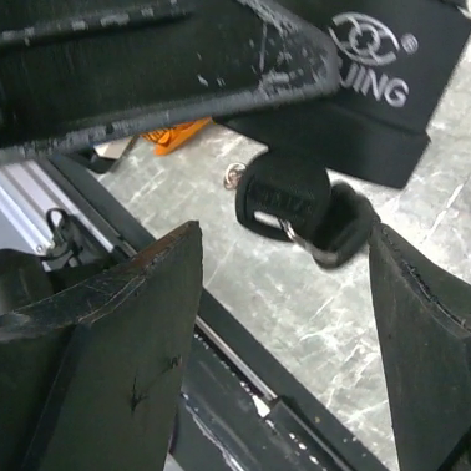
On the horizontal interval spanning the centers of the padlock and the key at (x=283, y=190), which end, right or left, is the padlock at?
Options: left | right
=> right
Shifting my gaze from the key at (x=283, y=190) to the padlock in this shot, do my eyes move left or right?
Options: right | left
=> right
